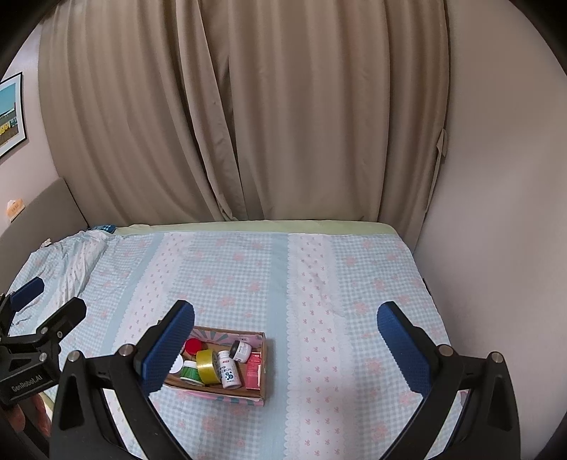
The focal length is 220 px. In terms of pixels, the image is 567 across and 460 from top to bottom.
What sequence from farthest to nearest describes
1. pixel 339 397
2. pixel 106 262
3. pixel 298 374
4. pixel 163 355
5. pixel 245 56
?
pixel 106 262, pixel 245 56, pixel 298 374, pixel 339 397, pixel 163 355

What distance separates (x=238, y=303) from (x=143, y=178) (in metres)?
0.761

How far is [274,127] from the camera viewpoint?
2.475 feet

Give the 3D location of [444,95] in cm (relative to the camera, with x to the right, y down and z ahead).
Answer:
(63.6, -57.2, 53.8)

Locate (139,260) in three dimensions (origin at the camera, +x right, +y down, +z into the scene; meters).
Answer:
(-0.643, 0.096, 0.804)

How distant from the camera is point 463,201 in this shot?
60.1cm

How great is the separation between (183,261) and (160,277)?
118mm

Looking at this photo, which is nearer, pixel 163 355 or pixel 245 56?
pixel 163 355

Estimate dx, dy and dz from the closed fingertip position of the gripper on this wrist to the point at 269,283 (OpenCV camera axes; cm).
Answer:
(-5.2, 11.1, 58.4)

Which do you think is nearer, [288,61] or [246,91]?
[288,61]

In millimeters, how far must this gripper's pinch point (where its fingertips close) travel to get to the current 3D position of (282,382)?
472

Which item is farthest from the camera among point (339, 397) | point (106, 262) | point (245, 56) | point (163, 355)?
point (106, 262)

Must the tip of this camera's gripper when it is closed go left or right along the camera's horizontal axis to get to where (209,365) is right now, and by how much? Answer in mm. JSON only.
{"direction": "left", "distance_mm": 177}

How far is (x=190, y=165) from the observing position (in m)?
0.826

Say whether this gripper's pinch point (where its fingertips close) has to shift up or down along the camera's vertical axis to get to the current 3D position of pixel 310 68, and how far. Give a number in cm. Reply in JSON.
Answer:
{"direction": "up", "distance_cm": 63.6}

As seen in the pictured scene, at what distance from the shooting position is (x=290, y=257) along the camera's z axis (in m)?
0.791

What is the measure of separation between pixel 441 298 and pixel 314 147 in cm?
81.7

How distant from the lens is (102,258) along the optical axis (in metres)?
0.813

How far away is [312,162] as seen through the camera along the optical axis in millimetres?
825

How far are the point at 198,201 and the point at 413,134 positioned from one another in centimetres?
101.7

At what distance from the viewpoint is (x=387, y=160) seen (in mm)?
819

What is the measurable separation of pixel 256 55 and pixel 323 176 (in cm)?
56.2

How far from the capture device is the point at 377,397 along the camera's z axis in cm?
40.1

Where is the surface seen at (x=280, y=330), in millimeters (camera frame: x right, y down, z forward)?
(-12, 262, 585)

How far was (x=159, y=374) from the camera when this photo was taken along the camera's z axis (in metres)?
0.063

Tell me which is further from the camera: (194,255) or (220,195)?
(220,195)

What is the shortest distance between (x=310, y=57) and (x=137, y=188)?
3.273 ft
